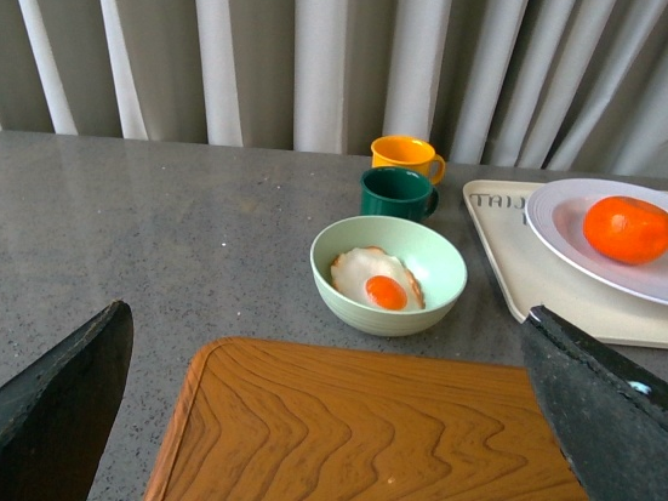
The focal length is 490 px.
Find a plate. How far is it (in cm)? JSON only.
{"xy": [555, 209], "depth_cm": 54.1}
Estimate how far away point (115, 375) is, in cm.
9.1
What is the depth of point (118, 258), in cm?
48.9
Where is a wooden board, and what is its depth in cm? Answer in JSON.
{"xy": [278, 419], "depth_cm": 32.3}
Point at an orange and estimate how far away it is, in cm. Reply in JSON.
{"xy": [623, 227], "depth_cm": 45.7}
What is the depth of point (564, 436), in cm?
8.6
